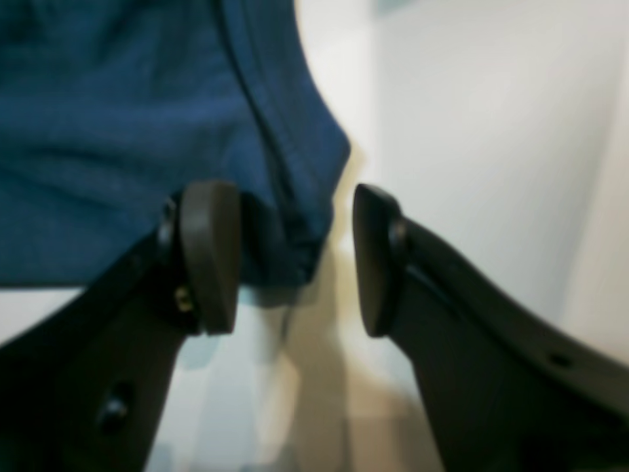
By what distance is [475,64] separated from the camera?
14.7 cm

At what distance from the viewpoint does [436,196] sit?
141 mm

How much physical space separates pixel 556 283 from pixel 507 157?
0.06m

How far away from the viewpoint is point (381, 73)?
0.14 meters

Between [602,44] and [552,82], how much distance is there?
3.3 cm

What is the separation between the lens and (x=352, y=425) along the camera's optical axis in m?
0.13

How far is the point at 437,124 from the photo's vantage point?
14.2cm

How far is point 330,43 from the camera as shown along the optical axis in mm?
135

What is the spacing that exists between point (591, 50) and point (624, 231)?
78mm

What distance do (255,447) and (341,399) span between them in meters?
0.04

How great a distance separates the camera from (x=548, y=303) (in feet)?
0.49

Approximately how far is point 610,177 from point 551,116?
37 millimetres

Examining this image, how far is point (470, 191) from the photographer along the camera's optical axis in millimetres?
143

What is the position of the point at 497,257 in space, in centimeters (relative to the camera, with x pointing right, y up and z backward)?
(7.1, -0.8, -14.5)

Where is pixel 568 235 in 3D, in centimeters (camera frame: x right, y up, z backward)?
(10.3, 0.0, -15.2)

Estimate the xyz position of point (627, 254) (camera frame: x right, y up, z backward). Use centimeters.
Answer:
(13.2, -0.8, -15.8)

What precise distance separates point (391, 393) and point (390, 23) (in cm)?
14.1

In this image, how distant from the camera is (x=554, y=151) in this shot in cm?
15.2
